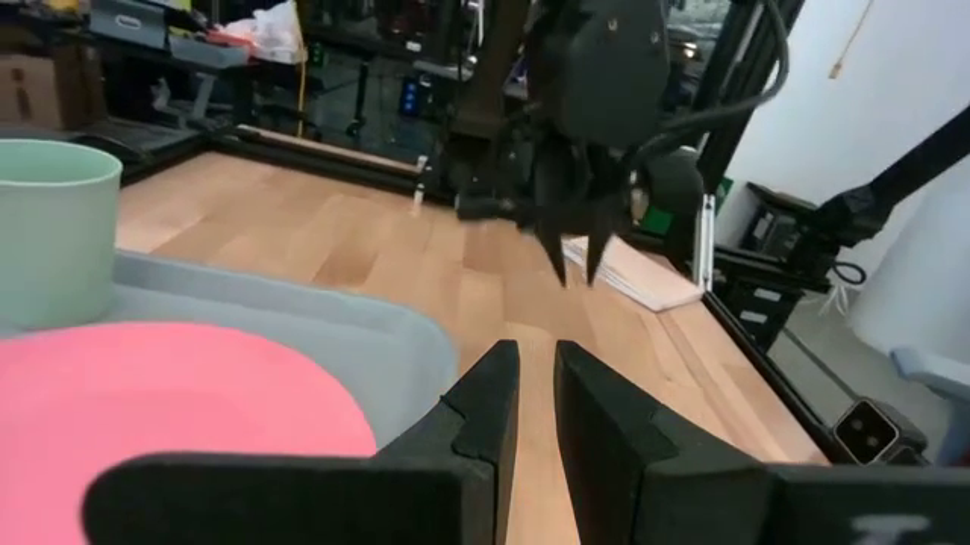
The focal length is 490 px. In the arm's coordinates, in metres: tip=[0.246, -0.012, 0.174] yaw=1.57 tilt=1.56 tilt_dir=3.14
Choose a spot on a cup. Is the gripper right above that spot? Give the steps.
Cup: pixel (55, 227)
Where the gripper would land: below the image
Offset right in the image ≈ -0.260 m
Offset up in the image ≈ 0.190 m
Image right, in the arm's axes = (cos(yaw), sin(yaw)) = (cos(1.57), sin(1.57)) = (0.001, 1.000)
Image up, in the arm's axes = (-sin(yaw), cos(yaw)) = (-1.000, 0.001)
Move = offset right × image right + offset up × image up = -0.260 × (0.001, 1.000) + 0.190 × (-1.000, 0.001) = (-0.190, -0.260) m
Target = tip + move = (0.246, -0.012) + (-0.190, -0.260) = (0.056, -0.272) m
Length of the move = √((-0.190)² + (-0.260)²) = 0.322 m
Lined up (within 0.02 m)? 0.322 ≥ 0.02, so no
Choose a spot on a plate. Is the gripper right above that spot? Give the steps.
Plate: pixel (167, 385)
Where the gripper would land: below the image
Offset right in the image ≈ -0.176 m
Offset up in the image ≈ 0.165 m
Image right, in the arm's axes = (cos(yaw), sin(yaw)) = (cos(1.57), sin(1.57)) = (0.001, 1.000)
Image up, in the arm's axes = (-sin(yaw), cos(yaw)) = (-1.000, 0.001)
Move = offset right × image right + offset up × image up = -0.176 × (0.001, 1.000) + 0.165 × (-1.000, 0.001) = (-0.165, -0.176) m
Target = tip + move = (0.246, -0.012) + (-0.165, -0.176) = (0.081, -0.188) m
Length of the move = √((-0.165)² + (-0.176)²) = 0.241 m
Lined up (within 0.02 m)? 0.241 ≥ 0.02, so no
